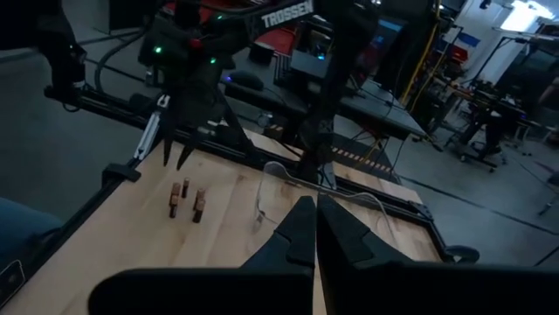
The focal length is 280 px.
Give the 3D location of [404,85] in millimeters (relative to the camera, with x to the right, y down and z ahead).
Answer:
(522, -308, 1192)

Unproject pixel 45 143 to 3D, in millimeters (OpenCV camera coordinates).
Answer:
(-1406, -93, 1681)

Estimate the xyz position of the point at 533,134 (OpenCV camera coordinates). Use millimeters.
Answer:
(4190, -402, 4669)

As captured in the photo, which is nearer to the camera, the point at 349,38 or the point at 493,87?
the point at 349,38

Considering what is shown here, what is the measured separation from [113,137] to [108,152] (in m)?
0.176

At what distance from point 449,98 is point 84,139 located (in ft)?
14.449

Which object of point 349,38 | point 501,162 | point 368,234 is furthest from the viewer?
point 501,162

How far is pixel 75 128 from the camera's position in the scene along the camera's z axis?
6.164ft

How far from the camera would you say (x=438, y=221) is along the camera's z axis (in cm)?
265.1

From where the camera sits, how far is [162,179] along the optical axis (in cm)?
56.6

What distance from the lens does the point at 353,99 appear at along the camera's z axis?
1.022 m

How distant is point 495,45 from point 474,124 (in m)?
1.597

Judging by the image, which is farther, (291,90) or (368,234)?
(291,90)

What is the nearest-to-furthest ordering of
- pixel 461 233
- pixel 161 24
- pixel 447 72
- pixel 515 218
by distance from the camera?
pixel 161 24, pixel 461 233, pixel 515 218, pixel 447 72

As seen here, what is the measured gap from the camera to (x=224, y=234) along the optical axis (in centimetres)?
50.9

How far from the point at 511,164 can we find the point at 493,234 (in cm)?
312.0

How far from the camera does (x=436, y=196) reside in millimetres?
3064

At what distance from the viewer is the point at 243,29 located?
1.512 feet

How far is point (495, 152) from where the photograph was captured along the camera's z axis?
4.470m

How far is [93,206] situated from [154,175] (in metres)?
0.128

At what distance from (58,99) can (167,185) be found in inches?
14.29

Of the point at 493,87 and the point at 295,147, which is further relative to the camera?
the point at 493,87

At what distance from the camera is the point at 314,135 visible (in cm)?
64.7
